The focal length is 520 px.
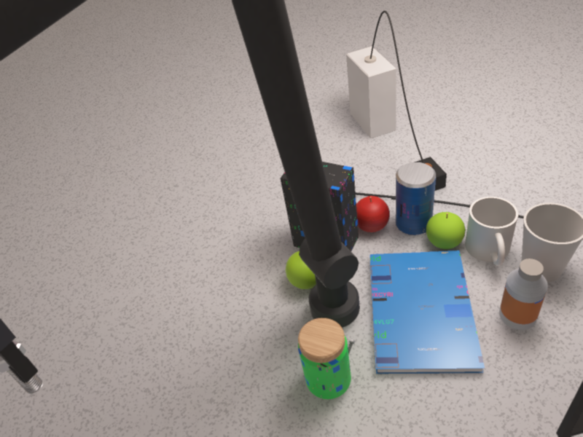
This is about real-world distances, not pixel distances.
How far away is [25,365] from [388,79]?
0.837 meters

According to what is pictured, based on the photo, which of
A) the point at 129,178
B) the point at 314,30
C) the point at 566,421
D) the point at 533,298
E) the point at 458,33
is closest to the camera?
the point at 566,421

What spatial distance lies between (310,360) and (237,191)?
0.503m

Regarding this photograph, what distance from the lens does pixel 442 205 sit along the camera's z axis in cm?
98.2

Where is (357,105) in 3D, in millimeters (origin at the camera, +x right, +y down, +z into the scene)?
(149, -254, 1172)

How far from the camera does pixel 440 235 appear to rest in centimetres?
86.9

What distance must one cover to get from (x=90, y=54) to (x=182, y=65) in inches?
14.61

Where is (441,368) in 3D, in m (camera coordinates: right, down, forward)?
(0.214, 0.214, 0.738)

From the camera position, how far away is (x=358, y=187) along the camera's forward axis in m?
1.050

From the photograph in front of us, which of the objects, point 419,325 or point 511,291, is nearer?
point 511,291

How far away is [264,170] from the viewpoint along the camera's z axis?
113.1 centimetres

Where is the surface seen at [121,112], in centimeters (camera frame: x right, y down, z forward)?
(-45.7, -28.5, 139.5)

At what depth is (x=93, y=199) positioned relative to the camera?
114.3 cm

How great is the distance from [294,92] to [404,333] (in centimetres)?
42.7

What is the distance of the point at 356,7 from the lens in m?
1.664

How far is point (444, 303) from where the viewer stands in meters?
0.810

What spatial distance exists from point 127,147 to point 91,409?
68.1 cm

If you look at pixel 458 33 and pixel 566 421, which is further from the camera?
pixel 458 33

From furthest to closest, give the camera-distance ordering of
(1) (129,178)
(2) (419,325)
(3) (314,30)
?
(3) (314,30) > (1) (129,178) > (2) (419,325)

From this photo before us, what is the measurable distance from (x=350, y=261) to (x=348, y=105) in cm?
63.1

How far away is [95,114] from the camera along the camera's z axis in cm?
140.6

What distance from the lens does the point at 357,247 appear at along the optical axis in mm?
936
